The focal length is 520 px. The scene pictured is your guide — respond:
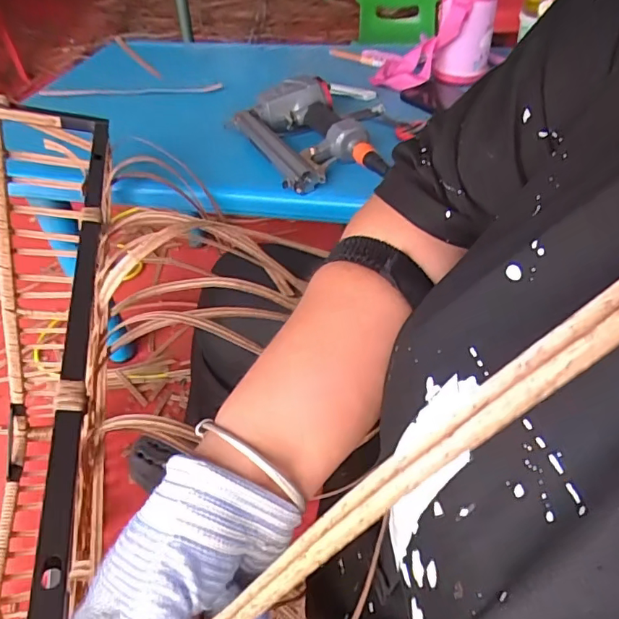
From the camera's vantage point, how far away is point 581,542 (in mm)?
149

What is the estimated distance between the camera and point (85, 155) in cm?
64.5

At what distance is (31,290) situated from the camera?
2.490 ft

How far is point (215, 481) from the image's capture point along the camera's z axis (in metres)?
0.225

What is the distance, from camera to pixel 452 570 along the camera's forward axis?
0.611ft

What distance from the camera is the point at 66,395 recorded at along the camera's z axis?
12.82 inches

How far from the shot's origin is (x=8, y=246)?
0.686 meters

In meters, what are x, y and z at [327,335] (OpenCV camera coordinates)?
(0.009, 0.013, 0.272)

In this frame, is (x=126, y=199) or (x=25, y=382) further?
(x=25, y=382)

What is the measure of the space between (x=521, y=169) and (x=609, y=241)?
8.8 cm

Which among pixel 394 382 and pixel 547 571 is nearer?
pixel 547 571

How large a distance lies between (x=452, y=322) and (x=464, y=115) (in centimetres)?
13.6

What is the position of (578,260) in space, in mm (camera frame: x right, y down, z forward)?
(93, -17, 177)

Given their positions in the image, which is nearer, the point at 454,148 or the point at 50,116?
the point at 454,148

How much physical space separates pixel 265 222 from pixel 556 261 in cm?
52.8

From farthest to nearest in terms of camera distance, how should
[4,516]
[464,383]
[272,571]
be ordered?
[4,516] > [464,383] > [272,571]

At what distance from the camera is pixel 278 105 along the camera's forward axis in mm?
758

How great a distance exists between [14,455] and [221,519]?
33.83 inches

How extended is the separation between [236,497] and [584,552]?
0.137 m

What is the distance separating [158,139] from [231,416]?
955mm

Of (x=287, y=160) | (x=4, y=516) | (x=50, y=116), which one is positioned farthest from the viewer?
(x=4, y=516)

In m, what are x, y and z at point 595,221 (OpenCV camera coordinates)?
(0.097, -0.030, 0.172)

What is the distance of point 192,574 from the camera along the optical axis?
0.685 ft
